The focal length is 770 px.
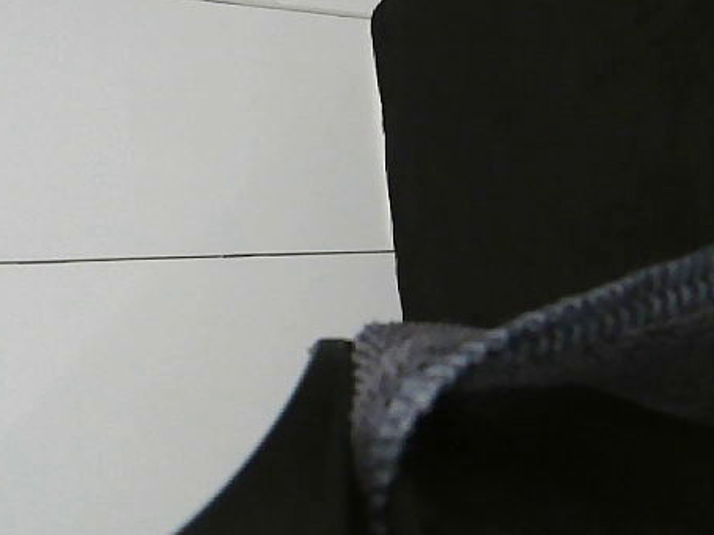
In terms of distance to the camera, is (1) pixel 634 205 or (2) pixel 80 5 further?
(2) pixel 80 5

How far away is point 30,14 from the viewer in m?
1.085

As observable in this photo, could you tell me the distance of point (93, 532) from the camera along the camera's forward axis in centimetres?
101.5

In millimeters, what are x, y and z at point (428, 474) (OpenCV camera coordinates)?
(7, 21, 82)

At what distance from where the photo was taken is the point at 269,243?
3.813ft

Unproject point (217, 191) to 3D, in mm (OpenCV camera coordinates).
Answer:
(-207, -113, 1145)

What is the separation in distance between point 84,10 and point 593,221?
2.592 ft

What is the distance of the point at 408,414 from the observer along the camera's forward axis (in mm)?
93

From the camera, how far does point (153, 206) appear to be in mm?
1109

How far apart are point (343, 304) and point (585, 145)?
0.507 m

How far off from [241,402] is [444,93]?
51.2 centimetres

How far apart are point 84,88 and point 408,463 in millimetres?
1122

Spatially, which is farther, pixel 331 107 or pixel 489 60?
pixel 331 107

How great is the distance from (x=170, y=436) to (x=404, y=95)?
59.1 cm

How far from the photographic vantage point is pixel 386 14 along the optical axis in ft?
3.987

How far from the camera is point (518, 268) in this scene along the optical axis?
914 mm

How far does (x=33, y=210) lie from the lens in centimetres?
105.2

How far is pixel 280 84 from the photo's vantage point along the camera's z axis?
47.53 inches

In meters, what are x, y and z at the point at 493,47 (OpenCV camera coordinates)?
(0.166, -0.267, 0.926)

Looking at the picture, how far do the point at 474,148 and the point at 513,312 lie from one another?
21.4cm
